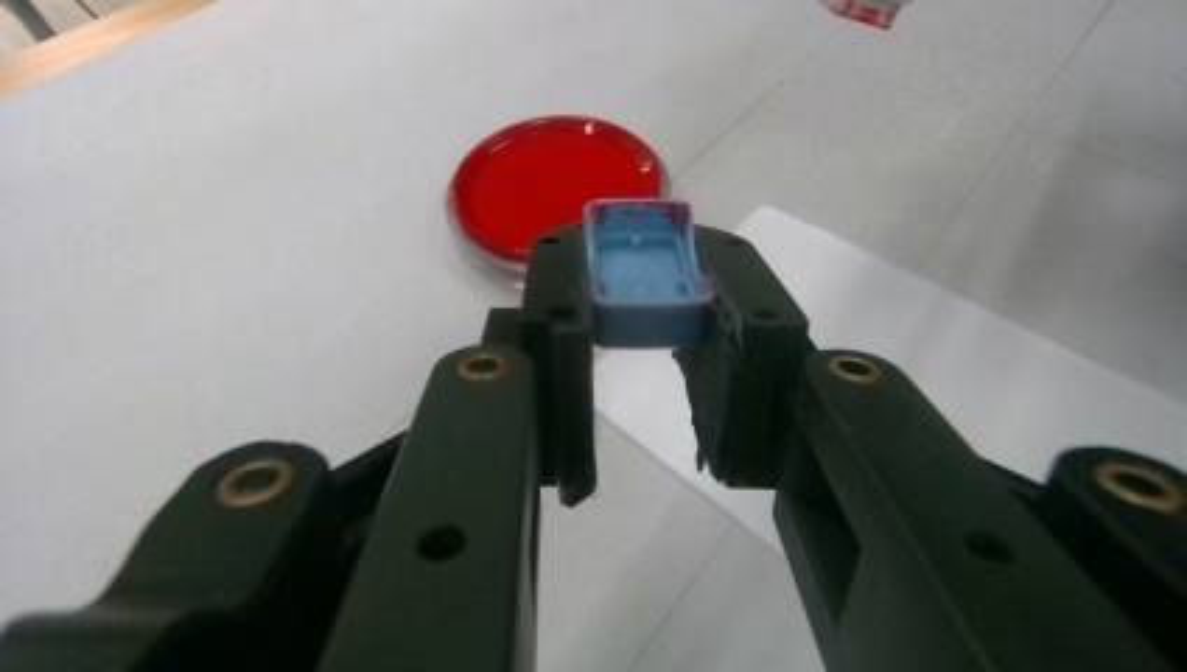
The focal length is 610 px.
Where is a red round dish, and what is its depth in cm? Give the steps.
Pixel: (558, 161)
Opposite edges: (460, 220), (635, 138)
Apparent span = √((635 - 460)² + (220 - 138)²) = 193 px
Actual span ≈ 7.3 cm
Depth = focal length × actual span / apparent span = 610 × 7.3 / 193 = 23.1 cm
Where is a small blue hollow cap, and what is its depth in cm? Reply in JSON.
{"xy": [628, 317], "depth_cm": 7.5}
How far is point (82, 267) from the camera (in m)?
0.225
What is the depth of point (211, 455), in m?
0.178
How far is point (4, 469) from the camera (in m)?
0.178
